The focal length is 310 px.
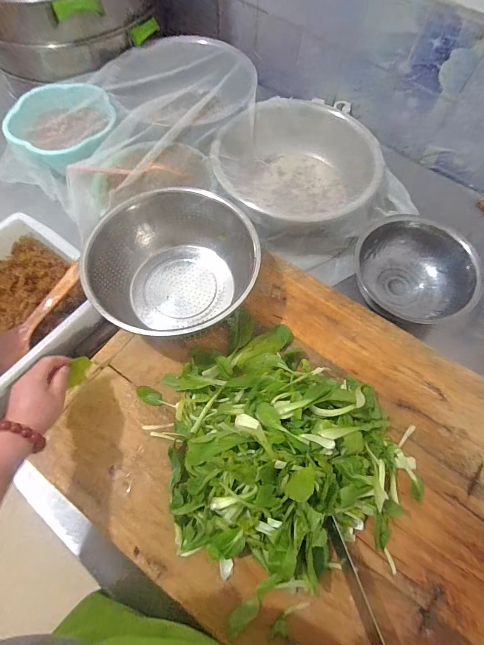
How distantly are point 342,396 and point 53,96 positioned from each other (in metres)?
1.010

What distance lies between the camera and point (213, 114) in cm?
75.9

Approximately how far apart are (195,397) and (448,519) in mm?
440

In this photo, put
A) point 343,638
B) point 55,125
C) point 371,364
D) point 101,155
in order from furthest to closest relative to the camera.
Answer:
point 55,125
point 101,155
point 371,364
point 343,638

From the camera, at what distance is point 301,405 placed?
459 mm

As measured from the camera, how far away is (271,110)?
770mm

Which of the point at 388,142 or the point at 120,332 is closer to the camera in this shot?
the point at 120,332

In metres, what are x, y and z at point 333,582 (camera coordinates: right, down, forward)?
(0.133, 0.381, 0.459)

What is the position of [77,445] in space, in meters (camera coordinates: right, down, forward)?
(-0.271, 0.202, 0.517)

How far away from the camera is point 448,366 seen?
0.585 metres

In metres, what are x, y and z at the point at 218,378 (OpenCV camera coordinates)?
(-0.041, 0.098, 0.546)

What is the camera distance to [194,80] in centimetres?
86.9

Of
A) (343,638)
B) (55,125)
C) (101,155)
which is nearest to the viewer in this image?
(343,638)

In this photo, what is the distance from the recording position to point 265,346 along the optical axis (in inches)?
23.10

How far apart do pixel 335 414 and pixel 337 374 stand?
0.114 m

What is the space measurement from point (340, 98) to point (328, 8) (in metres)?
0.199

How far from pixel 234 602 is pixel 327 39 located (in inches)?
48.44

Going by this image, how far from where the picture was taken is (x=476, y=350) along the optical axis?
0.700 meters

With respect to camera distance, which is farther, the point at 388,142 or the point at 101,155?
the point at 388,142

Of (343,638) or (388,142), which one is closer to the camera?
(343,638)

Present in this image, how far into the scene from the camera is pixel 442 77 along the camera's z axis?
2.454 feet

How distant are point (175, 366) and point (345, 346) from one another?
322mm

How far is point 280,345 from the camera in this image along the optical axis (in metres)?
0.593
